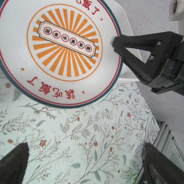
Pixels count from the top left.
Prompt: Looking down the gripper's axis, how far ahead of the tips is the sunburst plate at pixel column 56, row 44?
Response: 104 mm

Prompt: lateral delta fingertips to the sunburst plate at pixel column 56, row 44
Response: left: 42 mm

